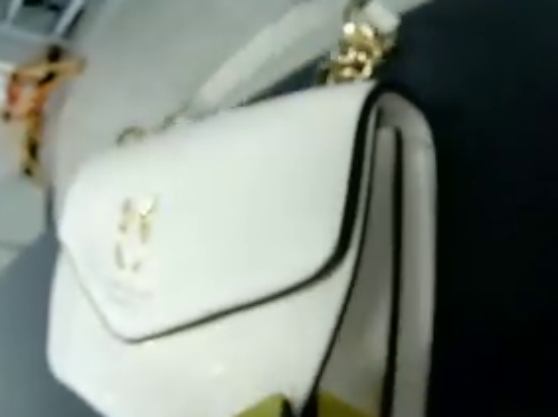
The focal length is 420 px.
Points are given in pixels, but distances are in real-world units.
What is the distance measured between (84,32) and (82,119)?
3.097 ft

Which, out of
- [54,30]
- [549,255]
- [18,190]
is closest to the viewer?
[549,255]

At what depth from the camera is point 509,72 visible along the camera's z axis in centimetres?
12.3

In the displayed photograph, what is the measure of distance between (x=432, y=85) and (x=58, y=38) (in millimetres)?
3856

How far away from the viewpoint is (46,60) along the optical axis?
312.4cm

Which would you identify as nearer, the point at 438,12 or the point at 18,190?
the point at 438,12

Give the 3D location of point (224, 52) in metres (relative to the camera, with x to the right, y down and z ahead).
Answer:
(-0.210, -0.598, 1.523)

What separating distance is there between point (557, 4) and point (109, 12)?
3062mm

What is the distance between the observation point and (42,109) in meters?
3.05

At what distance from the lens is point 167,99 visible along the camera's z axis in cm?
176.5

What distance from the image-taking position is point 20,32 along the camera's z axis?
2842 mm

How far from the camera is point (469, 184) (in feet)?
0.43

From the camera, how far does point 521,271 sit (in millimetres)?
114

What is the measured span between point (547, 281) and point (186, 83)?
1718 millimetres

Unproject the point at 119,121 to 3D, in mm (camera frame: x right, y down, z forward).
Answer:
(-839, -465, 2077)

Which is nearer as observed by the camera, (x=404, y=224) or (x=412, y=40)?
(x=404, y=224)

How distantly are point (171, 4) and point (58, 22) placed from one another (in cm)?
194.6

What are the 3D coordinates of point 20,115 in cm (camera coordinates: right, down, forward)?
(-206.3, -77.0, 285.5)

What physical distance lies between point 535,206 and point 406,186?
4.3 centimetres

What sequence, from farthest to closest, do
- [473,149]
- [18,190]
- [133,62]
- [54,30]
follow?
1. [54,30]
2. [18,190]
3. [133,62]
4. [473,149]

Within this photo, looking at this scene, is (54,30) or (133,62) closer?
(133,62)

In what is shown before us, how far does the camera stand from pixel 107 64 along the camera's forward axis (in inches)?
92.97

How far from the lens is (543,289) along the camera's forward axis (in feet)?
0.36
